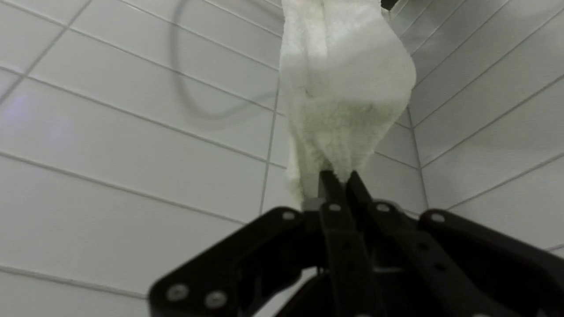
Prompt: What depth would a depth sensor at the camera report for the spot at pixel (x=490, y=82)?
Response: 0.373 m

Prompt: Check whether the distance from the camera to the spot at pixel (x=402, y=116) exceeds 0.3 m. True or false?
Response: true

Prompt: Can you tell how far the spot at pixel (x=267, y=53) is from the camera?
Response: 0.437 m

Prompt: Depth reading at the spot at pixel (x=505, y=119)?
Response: 0.338 m

